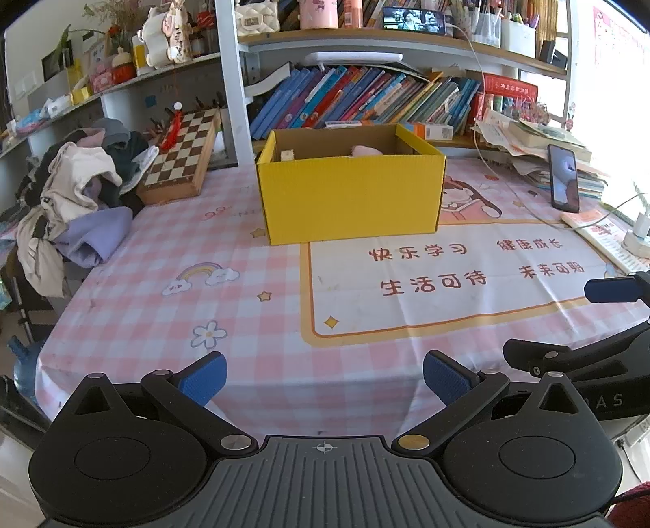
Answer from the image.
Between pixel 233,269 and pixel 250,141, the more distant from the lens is pixel 250,141.
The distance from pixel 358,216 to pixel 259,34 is 51.8cm.
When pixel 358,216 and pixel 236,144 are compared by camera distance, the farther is pixel 236,144.
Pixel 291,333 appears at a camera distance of 28.9cm.
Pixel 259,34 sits 50.2cm from the camera.
